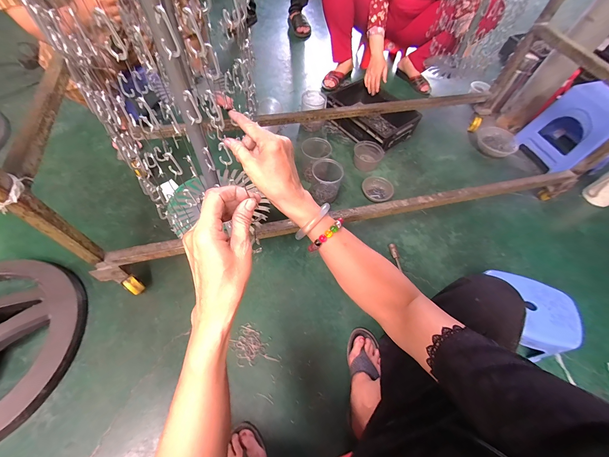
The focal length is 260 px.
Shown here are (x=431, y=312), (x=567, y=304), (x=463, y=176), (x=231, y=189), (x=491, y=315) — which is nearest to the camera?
(x=231, y=189)

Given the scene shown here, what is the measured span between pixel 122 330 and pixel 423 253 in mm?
926

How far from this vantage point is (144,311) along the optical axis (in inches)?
28.71

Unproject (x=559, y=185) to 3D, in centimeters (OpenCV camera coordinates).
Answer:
(90.7, -15.2, 94.3)

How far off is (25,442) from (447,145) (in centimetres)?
161.2

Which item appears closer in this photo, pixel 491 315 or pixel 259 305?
pixel 491 315

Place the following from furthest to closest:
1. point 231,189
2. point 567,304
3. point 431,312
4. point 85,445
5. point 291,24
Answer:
point 291,24 → point 567,304 → point 85,445 → point 431,312 → point 231,189

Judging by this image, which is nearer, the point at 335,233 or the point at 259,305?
the point at 335,233

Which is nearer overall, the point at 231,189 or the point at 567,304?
the point at 231,189

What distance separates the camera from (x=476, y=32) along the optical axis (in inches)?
34.45

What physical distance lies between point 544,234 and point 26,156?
1483 millimetres

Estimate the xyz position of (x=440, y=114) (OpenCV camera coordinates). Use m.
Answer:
(0.587, -0.493, 1.148)

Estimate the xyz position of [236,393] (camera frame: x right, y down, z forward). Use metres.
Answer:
(-0.166, 0.403, 0.647)

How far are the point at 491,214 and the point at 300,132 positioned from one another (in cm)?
83.2

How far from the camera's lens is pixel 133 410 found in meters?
0.617

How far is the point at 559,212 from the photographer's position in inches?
42.94

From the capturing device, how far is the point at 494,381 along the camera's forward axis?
0.224 m

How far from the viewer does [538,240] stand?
96.6 centimetres

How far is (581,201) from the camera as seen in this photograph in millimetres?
1111

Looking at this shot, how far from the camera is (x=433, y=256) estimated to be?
89.5 centimetres

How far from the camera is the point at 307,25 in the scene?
1.631 meters

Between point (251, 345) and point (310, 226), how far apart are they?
0.494 meters

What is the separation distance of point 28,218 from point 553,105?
177.8 centimetres
